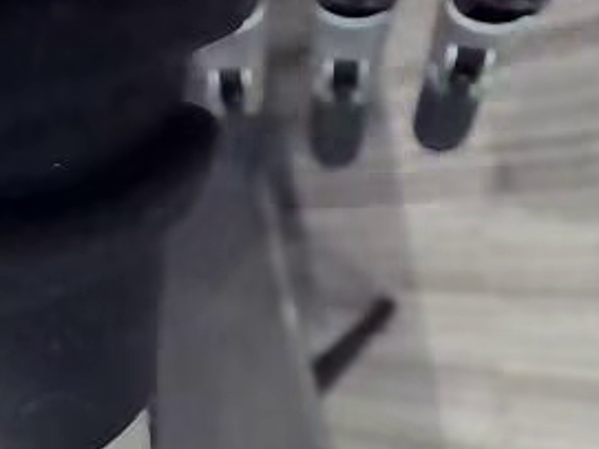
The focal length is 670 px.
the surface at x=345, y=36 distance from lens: 13.0 centimetres
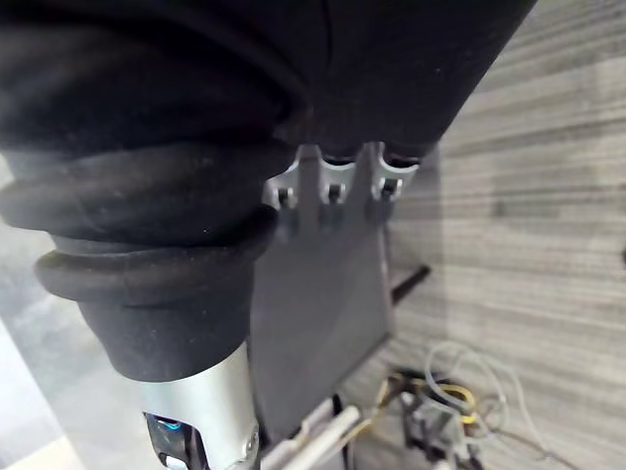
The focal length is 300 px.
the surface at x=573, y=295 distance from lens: 56.7 centimetres
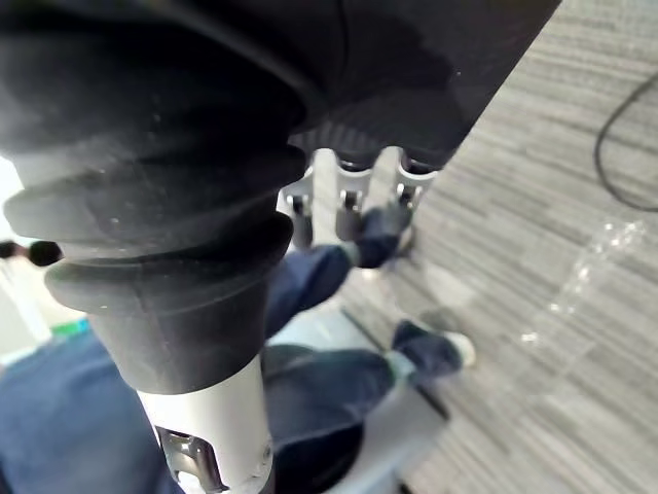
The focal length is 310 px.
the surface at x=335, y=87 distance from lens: 6.1 centimetres
